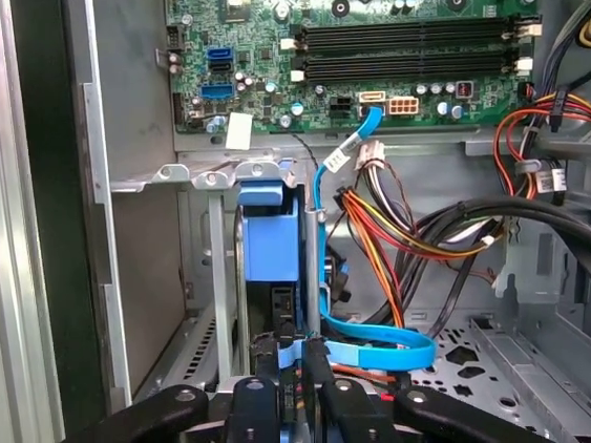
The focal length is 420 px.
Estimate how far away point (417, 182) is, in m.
0.305
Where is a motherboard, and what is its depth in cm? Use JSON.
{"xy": [297, 34], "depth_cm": 28.3}
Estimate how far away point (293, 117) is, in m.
0.295
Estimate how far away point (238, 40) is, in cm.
29.1
